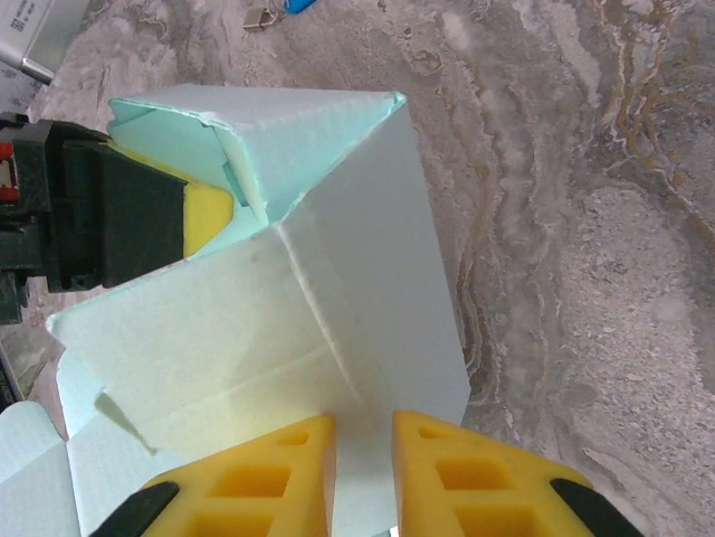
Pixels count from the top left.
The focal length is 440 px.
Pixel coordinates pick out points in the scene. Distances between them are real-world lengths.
* **line length the point at (80,131) to the point at (375,162):** 6.3 inches
* **deeper of the folded panel at pixel (335,280) and the point at (680,399):** the point at (680,399)
* **depth diff the point at (318,54) - the point at (629,401):** 5.0 inches
* **nearer item, the point at (552,159) vs the point at (375,162):** the point at (375,162)
* **the point at (80,131) observed depth:** 7.3 inches
